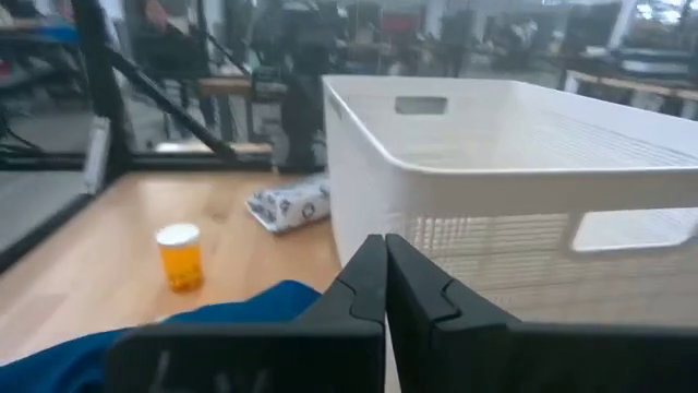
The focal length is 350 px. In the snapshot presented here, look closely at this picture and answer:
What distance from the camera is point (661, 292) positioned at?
9.08 inches

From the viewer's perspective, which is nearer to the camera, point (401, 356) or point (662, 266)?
point (401, 356)

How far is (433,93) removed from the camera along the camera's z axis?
50.9 cm

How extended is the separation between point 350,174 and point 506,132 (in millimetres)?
354

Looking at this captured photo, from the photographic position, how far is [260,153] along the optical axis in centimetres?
73.5

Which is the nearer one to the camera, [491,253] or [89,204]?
[491,253]

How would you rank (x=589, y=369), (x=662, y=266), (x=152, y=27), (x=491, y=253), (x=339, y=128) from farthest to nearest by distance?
1. (x=152, y=27)
2. (x=339, y=128)
3. (x=662, y=266)
4. (x=491, y=253)
5. (x=589, y=369)

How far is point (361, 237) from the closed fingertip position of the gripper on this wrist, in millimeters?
166

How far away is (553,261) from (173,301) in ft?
1.207

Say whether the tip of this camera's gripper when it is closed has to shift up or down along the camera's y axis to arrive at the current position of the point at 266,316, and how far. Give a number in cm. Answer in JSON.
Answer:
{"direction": "down", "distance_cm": 7.6}

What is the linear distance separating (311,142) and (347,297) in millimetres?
671

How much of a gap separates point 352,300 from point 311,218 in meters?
0.479

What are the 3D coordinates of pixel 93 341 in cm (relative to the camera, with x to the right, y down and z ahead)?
(-17.7, 10.0, 24.2)

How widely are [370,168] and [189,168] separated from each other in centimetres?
62.0

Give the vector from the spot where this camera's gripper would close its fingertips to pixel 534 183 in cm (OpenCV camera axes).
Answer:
(8.1, -2.5, 6.2)

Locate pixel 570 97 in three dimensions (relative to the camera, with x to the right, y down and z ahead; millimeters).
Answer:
(276, -124, 433)

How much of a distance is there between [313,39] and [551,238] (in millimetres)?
521

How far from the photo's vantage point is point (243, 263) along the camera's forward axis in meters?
0.454

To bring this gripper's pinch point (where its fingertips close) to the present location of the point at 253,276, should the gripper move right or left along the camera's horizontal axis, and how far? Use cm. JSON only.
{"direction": "left", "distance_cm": 12.6}

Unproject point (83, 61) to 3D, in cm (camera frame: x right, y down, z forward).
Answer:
(-47.2, -24.2, 62.1)

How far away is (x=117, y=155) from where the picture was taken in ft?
2.253

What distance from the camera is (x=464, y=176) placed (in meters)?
0.162

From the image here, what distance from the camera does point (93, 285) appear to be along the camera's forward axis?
40.1 cm

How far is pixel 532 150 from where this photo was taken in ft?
1.612

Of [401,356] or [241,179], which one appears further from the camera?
[241,179]

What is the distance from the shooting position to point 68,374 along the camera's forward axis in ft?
0.710

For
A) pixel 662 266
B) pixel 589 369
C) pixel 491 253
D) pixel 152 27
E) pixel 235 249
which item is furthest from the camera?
pixel 152 27
